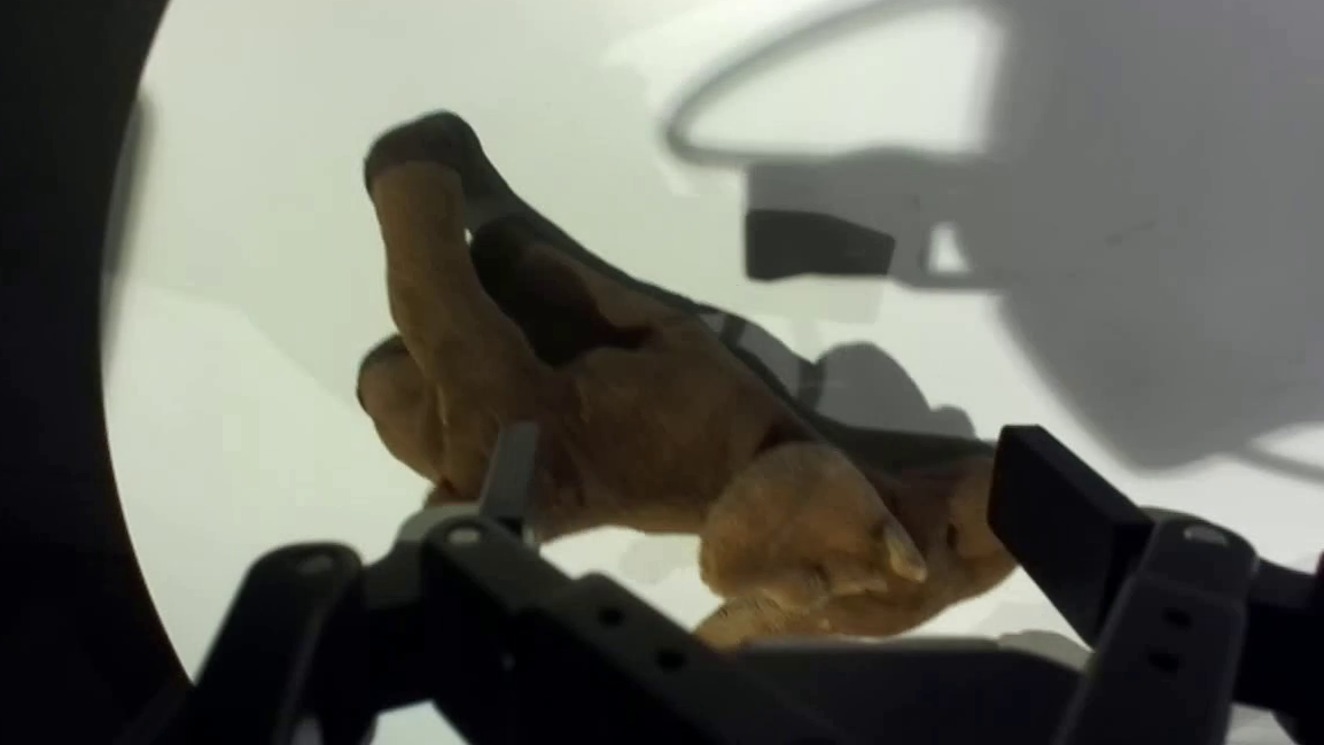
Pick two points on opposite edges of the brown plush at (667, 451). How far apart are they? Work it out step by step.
Physical size ≈ 18.3 cm
Endpoints: (387, 275), (930, 616)
Size in pixels = √((930 − 387)² + (616 − 275)²) = 641 px
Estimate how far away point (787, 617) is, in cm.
26.0
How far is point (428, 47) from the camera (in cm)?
25.7
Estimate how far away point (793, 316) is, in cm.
26.5
